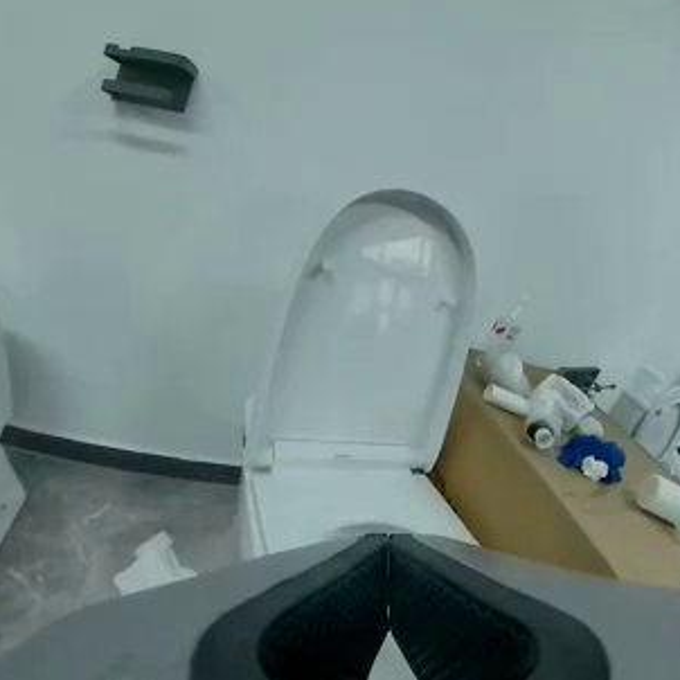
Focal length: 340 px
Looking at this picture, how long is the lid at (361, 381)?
51.0 centimetres

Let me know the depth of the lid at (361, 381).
63.7 centimetres

